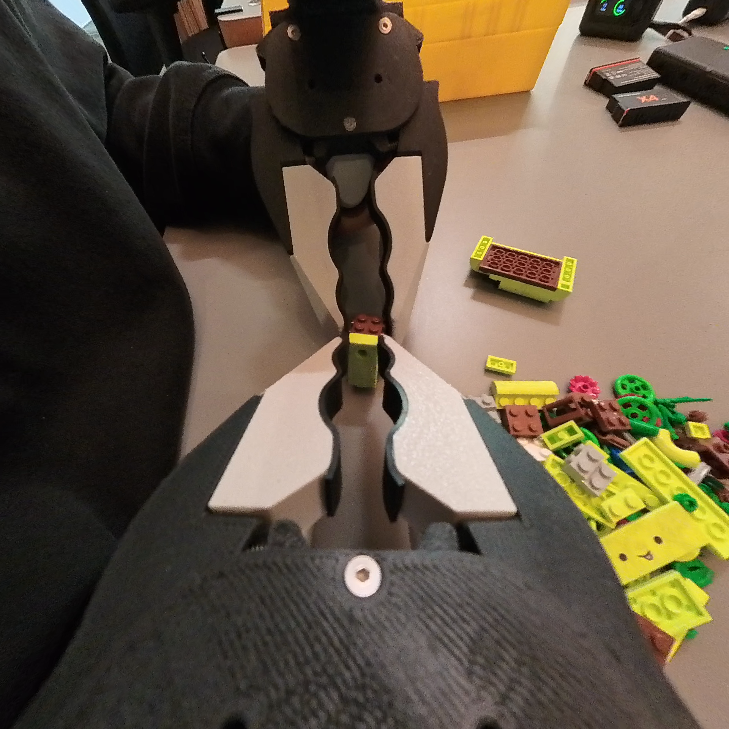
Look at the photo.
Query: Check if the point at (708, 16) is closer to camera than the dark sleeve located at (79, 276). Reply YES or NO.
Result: NO
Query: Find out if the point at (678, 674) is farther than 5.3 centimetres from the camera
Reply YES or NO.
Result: YES
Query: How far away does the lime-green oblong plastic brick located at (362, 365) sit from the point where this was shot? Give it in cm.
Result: 16.6
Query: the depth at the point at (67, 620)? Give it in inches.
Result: 4.2
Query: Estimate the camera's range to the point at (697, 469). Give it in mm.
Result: 141
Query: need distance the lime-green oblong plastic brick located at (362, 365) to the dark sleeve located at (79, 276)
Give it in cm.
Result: 14.9
